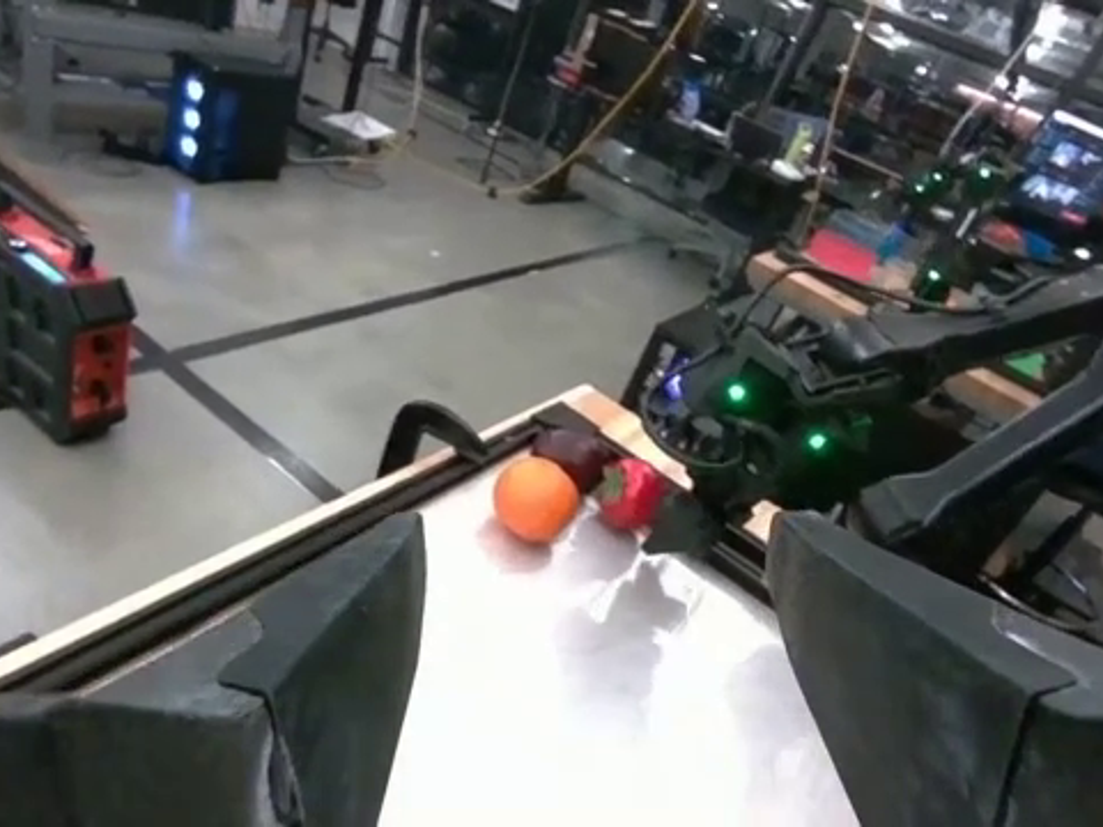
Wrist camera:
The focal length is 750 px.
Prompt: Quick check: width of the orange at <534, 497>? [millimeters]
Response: Width-wise, the orange at <534, 497> comes in at 73 mm.

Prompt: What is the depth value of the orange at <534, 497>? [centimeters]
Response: The distance from the camera to the orange at <534, 497> is 64.7 cm.

